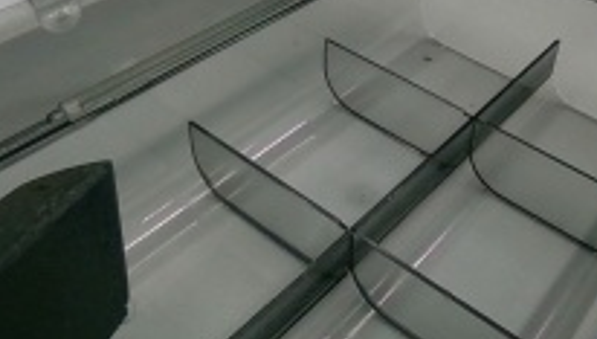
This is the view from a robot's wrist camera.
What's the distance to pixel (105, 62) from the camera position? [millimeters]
Estimated at 249 mm.
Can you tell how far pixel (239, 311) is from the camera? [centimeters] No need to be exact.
About 17 cm.
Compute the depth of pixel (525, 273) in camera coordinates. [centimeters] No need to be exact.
18 cm, roughly.
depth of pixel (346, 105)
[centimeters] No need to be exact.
Close to 23 cm.
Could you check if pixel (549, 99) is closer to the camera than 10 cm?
no
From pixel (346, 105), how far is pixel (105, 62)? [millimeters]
95 mm or so.
